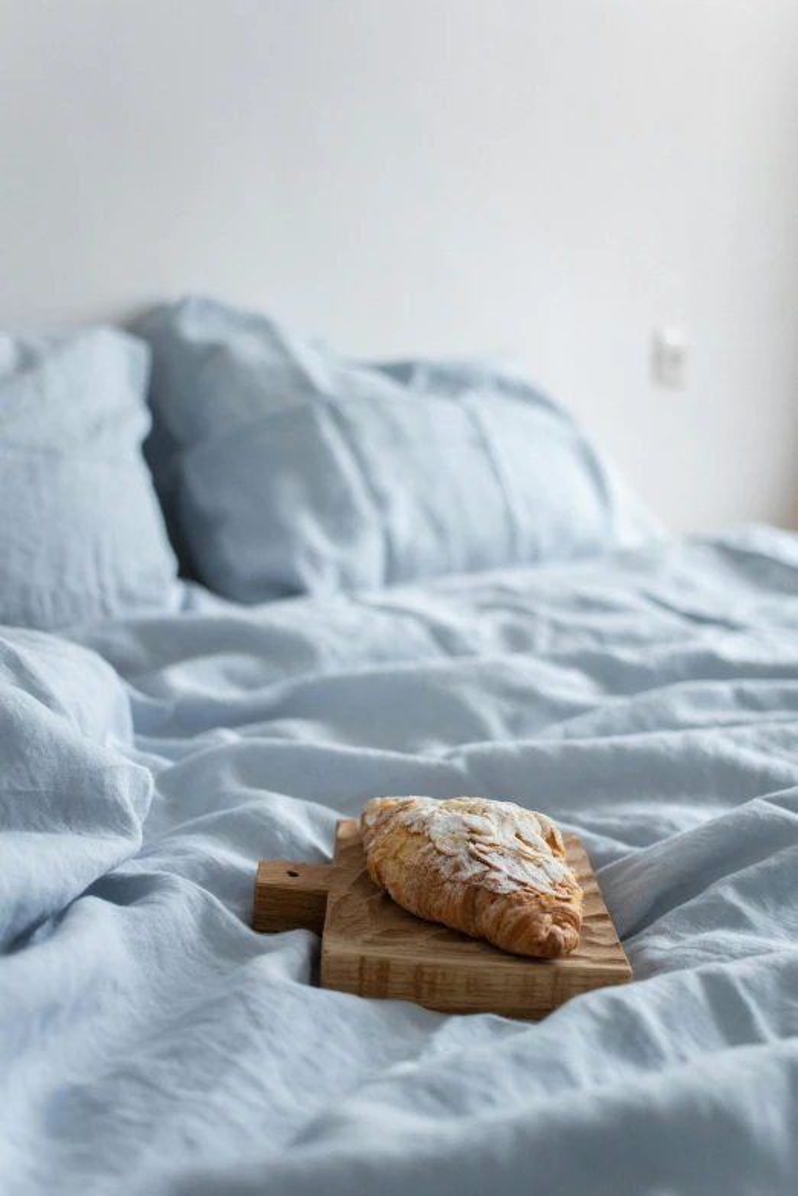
The cutting board handle is at a depth of 1.23 meters.
For the light blue pillow at pixel x=361, y=463 versus the spot at x=705, y=865, the deeper object is the light blue pillow at pixel x=361, y=463.
In this image, the spot at x=587, y=220 is behind the spot at x=98, y=124 by roughly 0.58 meters.
The golden brown pastry is at a depth of 1.18 meters.
